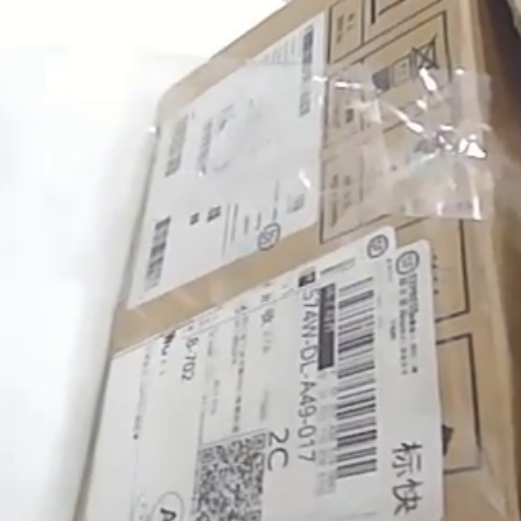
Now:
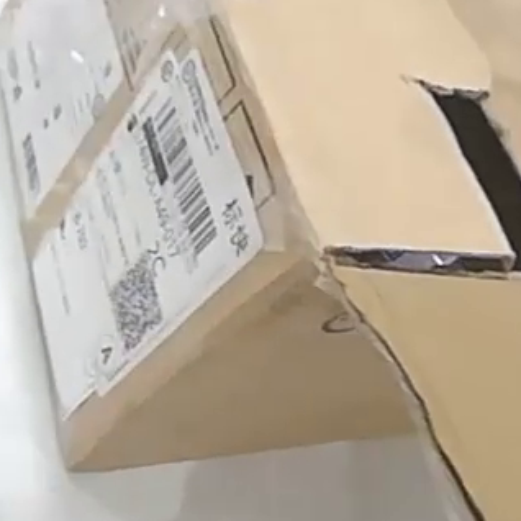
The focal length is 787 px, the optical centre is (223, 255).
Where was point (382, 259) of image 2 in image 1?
out of view
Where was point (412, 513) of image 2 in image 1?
out of view
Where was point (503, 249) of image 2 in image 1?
out of view
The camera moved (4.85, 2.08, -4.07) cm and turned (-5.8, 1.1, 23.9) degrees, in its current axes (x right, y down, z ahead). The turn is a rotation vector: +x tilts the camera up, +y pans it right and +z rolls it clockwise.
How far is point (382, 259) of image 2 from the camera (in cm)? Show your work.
In image 1: out of view, so can't triangulate
Estimated depth ≈ 21.8 cm
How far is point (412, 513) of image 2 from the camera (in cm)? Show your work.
In image 1: out of view, so can't triangulate
Estimated depth ≈ 39.6 cm
